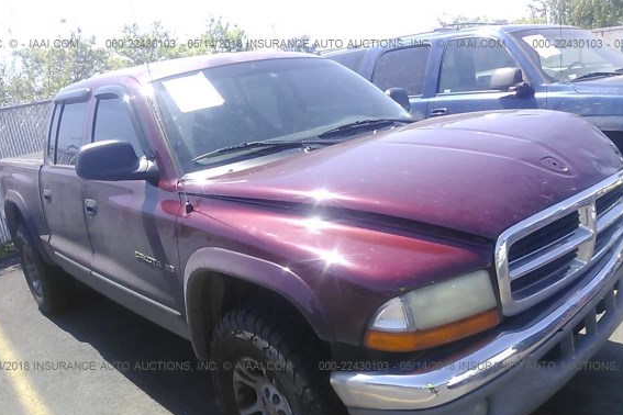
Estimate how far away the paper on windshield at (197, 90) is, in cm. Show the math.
Edges: (161, 82), (225, 101)
Physical size ≈ 36.4 cm
Apparent size = √((225 - 161)² + (101 - 82)²) = 67 px
Focal length ≈ 630 px
Distance from the camera = focal length × physical size / apparent size = 630 × 36.4 / 67 = 342.3 cm
